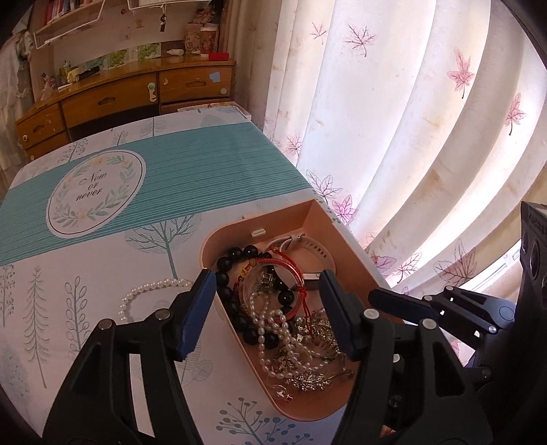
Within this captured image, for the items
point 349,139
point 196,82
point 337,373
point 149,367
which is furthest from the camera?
point 196,82

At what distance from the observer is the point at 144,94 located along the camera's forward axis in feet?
2.24

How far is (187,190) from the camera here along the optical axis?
272mm

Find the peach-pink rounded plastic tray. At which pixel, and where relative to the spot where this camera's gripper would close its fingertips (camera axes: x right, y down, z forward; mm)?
(309, 212), offset (47, -38, 103)

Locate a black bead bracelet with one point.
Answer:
(236, 257)

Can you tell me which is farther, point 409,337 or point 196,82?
point 196,82

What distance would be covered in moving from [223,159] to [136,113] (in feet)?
2.44

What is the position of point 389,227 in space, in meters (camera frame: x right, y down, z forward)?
(0.189, 0.019, 0.289)

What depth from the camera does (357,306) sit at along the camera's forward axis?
0.08m

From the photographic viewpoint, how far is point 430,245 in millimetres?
266

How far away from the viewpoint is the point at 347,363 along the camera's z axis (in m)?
0.15

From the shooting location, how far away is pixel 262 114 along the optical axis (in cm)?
75.7

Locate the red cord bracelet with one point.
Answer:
(280, 270)

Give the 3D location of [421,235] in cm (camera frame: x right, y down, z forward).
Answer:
(22.2, 2.9, 24.7)

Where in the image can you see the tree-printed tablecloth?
[85, 260]

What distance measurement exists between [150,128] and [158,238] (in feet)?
0.99

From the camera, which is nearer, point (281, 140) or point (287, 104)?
point (287, 104)

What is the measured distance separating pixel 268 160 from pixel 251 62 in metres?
0.68

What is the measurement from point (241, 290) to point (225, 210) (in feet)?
0.36

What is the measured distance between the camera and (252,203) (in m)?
0.27

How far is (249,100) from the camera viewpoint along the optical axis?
2.737ft
